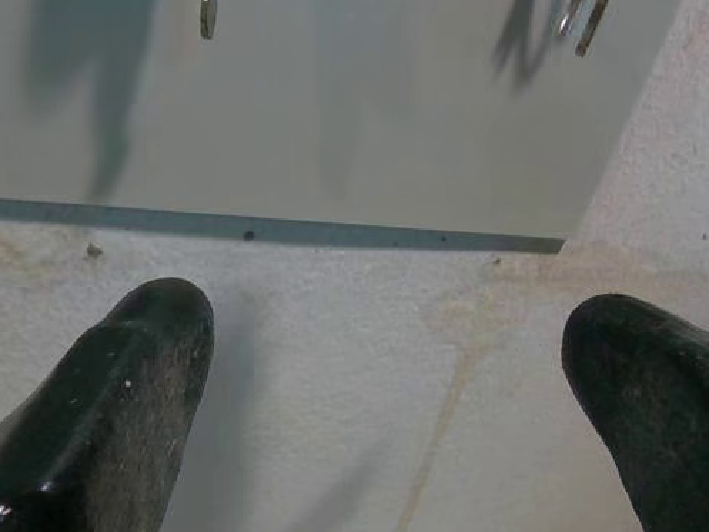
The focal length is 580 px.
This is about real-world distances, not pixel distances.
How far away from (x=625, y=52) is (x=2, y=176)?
0.205 m

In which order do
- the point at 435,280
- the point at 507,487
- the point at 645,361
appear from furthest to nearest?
the point at 507,487 > the point at 435,280 > the point at 645,361

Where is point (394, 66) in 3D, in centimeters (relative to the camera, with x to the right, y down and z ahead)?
(1.2, -6.0, 17.4)

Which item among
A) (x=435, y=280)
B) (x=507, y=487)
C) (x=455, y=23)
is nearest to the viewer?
(x=455, y=23)

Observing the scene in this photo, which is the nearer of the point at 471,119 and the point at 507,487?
the point at 471,119

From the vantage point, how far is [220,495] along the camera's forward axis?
248mm

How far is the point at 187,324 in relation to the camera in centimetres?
8.7

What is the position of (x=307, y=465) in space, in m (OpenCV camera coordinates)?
(-0.021, 0.091, 0.260)

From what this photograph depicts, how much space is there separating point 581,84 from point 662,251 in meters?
0.120

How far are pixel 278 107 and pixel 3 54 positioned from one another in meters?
0.070

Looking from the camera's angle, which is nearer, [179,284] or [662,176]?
[179,284]

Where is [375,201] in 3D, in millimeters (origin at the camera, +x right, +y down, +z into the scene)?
(7, -22, 197)

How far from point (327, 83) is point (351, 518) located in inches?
8.68

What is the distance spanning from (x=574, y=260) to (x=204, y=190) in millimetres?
168

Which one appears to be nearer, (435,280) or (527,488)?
(435,280)

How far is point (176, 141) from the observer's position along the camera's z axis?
6.36 inches

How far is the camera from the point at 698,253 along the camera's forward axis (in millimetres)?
295

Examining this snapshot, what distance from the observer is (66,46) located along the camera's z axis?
0.140 m

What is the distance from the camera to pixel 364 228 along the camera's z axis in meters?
0.202

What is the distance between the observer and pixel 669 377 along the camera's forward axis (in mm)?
75

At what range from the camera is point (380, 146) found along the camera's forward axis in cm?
18.6

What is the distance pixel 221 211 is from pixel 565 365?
11.5 centimetres

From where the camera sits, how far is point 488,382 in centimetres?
27.8
